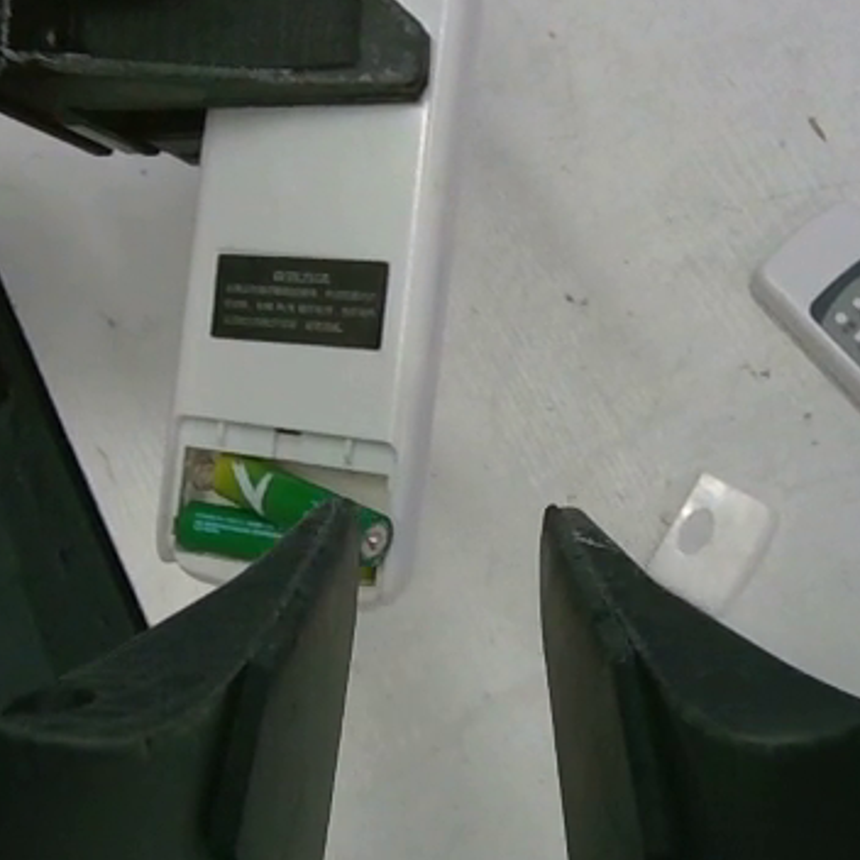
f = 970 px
To withdraw sideways from the remote at x=311, y=191, should the gripper move to the left or to the right? Right.
To place the green battery at x=255, y=526 at the horizontal centre of the image, should we move it left or right? Right.
For moving the remote at x=311, y=191 to the green battery at x=255, y=526, state the direction in the image: up or down. Down.
Picture the gripper moving 6 inches forward the way it points: would its fingertips end up short of the remote at x=311, y=191? No.
